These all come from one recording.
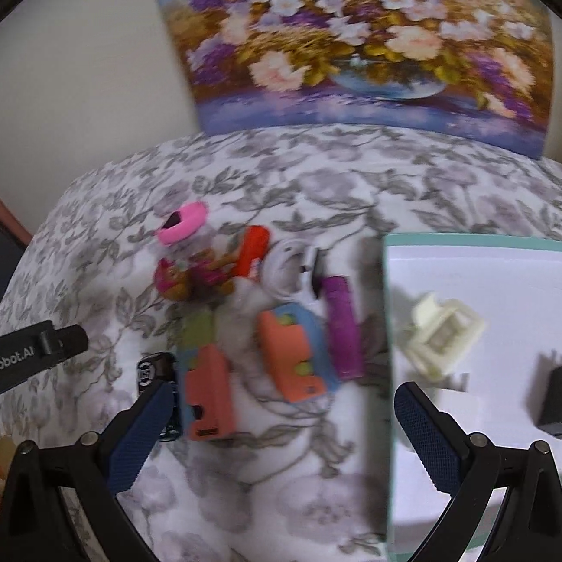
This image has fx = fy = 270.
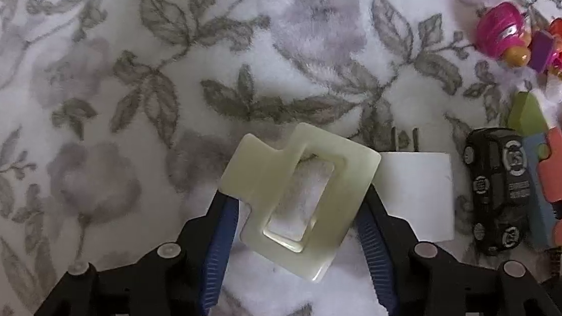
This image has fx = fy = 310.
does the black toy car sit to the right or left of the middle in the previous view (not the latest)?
Left.
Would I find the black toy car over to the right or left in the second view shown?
Right.
